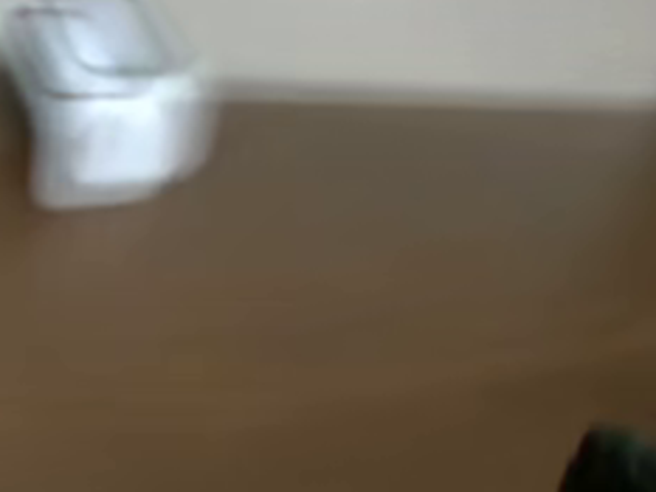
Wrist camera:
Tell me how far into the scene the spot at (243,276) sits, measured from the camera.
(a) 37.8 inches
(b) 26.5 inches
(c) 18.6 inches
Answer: (c) 18.6 inches
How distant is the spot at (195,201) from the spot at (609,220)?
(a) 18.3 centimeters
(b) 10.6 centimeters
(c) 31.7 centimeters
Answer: (c) 31.7 centimeters
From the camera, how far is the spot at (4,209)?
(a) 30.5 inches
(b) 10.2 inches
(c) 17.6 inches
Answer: (c) 17.6 inches
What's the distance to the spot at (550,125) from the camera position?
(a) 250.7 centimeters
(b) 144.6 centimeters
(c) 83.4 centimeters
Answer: (c) 83.4 centimeters
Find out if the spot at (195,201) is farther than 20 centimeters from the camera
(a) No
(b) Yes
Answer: (b) Yes
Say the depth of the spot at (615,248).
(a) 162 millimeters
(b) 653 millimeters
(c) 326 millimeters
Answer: (b) 653 millimeters
